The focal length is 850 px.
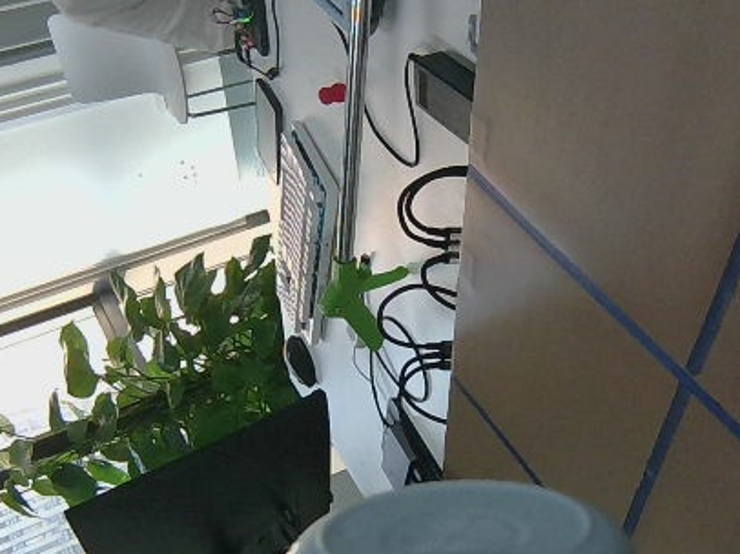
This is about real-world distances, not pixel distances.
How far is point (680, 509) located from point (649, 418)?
2.54 inches

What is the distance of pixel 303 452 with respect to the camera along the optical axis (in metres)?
1.055

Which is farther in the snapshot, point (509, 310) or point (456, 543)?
point (509, 310)

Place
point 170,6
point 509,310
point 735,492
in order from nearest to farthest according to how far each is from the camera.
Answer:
point 735,492
point 509,310
point 170,6

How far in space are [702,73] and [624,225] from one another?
0.112 metres

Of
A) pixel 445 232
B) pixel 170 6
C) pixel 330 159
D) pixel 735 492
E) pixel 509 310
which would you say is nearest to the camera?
pixel 735 492

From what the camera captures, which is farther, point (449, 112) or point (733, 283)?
point (449, 112)

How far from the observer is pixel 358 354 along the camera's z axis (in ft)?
4.179

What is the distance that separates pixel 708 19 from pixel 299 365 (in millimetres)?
1246

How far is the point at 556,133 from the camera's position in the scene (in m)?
0.528

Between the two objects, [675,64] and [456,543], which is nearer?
[456,543]

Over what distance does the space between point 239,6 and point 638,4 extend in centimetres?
81.9

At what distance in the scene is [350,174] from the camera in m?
0.862

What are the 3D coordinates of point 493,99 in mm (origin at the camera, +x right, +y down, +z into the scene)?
(83, -120, 579)

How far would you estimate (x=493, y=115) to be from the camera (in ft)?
1.922

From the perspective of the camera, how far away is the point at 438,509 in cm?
14.6

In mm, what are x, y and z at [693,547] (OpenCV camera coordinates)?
(213, 178, 539)

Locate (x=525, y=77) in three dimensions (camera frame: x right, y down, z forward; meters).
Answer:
(0.098, -0.125, 0.538)

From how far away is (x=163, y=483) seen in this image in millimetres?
948

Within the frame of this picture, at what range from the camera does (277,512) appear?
1110 mm

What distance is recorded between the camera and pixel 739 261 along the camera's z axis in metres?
0.423

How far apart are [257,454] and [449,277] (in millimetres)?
350

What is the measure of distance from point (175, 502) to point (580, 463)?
20.91 inches
